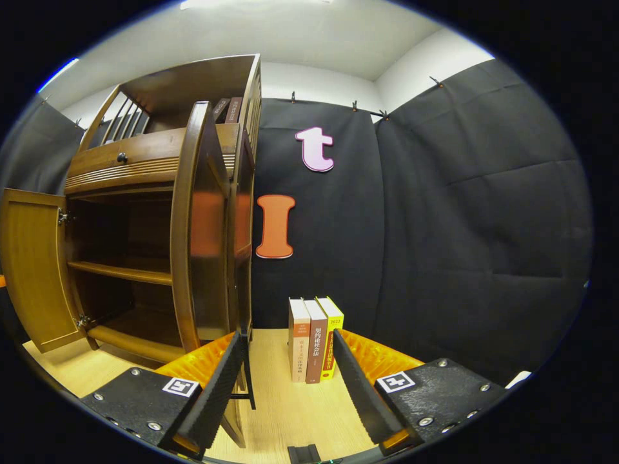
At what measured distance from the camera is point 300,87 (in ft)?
4.31

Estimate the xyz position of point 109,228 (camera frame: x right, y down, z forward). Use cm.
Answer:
(-80.9, -2.4, 54.6)

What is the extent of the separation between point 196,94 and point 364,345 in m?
1.05

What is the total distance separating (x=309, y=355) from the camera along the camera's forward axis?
458mm

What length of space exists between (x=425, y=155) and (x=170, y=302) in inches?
56.00

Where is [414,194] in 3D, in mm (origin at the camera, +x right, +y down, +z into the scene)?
(515, -204, 901)

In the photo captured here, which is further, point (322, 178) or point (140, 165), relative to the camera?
point (322, 178)

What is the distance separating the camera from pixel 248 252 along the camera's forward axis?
0.69 metres

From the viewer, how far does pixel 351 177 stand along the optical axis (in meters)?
1.03

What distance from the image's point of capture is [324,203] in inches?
39.24

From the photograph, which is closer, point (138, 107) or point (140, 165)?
point (140, 165)

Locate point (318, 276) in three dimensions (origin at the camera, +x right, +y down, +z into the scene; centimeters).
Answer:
(4.5, 24.4, 97.2)

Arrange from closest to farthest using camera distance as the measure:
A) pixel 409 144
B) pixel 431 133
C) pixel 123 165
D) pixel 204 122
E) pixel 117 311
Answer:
pixel 204 122 < pixel 123 165 < pixel 117 311 < pixel 431 133 < pixel 409 144

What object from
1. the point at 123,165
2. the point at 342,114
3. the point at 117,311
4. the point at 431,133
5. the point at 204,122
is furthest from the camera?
the point at 342,114

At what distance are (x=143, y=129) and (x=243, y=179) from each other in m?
0.83

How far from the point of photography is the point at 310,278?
0.96 metres

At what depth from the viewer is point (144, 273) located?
0.37 meters

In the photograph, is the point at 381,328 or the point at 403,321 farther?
the point at 381,328

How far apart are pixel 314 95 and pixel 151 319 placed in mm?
1961

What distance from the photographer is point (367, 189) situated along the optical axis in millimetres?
1043

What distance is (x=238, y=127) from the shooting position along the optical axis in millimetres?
383

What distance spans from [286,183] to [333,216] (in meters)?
0.29

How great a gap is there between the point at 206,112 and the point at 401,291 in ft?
3.43
